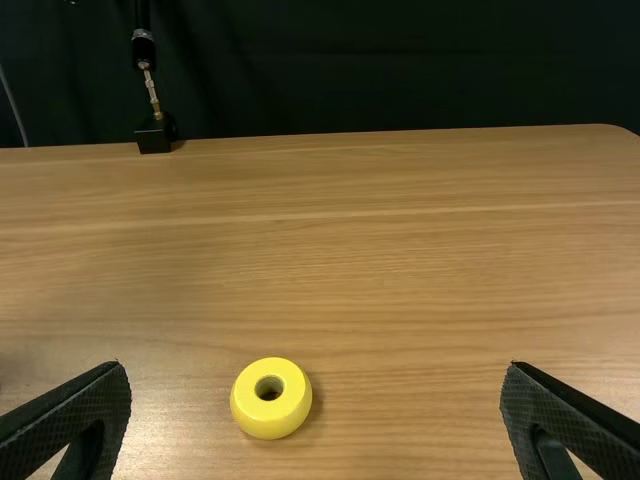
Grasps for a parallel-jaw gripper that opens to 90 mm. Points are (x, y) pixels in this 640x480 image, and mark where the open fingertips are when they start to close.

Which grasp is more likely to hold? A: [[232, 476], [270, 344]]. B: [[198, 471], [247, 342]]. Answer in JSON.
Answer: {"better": "A", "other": "slips"}

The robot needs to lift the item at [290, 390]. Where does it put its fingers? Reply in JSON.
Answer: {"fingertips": [[216, 417], [327, 390]]}

